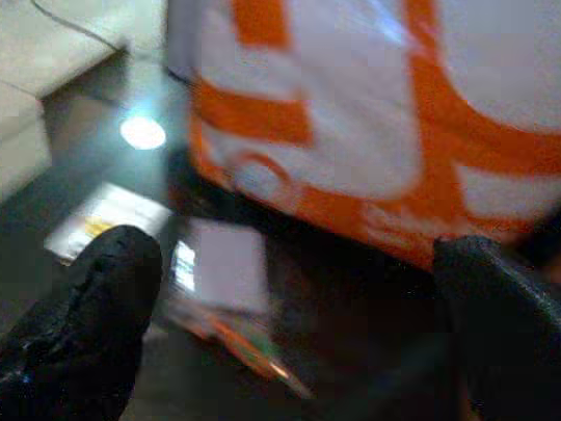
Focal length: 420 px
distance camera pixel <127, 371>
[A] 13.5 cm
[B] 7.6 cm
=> [B] 7.6 cm
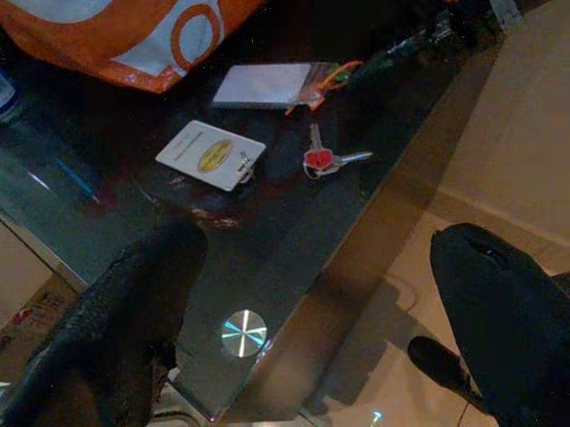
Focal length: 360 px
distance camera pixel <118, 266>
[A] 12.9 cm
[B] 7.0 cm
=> [B] 7.0 cm
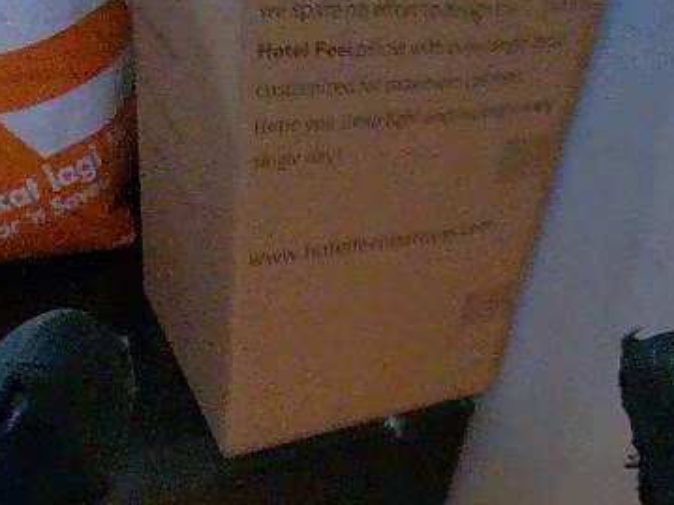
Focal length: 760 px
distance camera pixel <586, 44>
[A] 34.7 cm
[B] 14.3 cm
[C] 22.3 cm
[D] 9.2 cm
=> [A] 34.7 cm
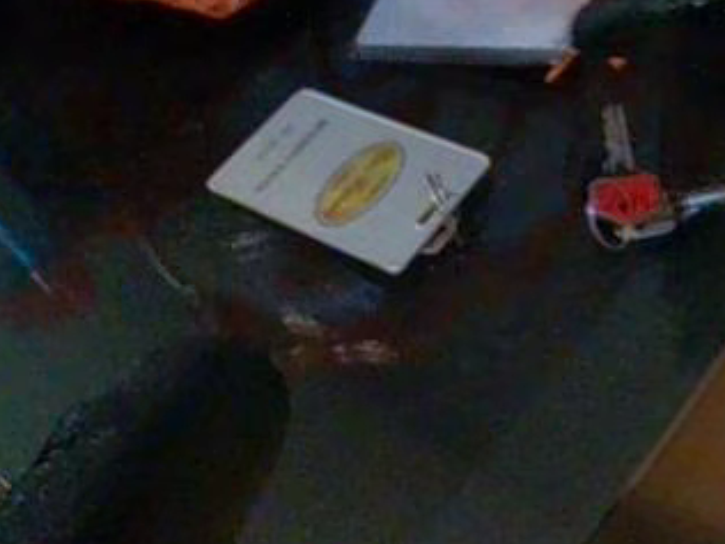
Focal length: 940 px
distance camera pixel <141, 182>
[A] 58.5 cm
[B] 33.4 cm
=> [B] 33.4 cm
